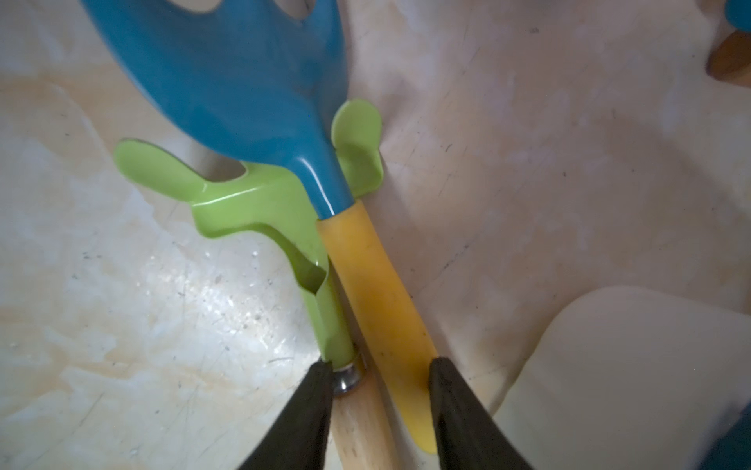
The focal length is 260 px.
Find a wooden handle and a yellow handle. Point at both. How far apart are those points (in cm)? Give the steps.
Wooden handle: at (363, 438), depth ≈ 10.1 cm
Yellow handle: at (392, 327), depth ≈ 8.9 cm
Difference in the image plane ≈ 4.5 cm
Depth difference = 10.1 − 8.9 = 1.2 cm
Straight-line distance = √(difference in the image plane² + depth difference²) = √(4.5² + 1.2²) = 4.7 cm
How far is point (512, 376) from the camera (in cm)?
13.3
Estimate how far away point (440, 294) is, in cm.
12.1
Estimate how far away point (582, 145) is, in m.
0.12
